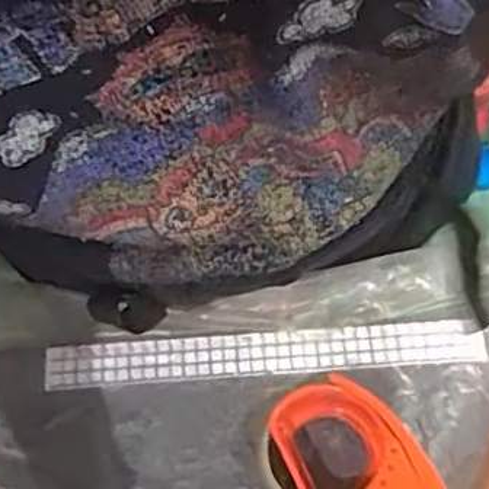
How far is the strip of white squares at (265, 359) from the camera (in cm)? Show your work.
Edges: (45, 367), (485, 339)
Real size ≈ 32.5 cm
Size in pixels = √((485 − 45)² + (367 − 339)²) = 441 px
Focal length ≈ 810 px
Distance from the camera = focal length × real size ÷ size in pixels = 810 × 32.5 ÷ 441 = 59.7 cm
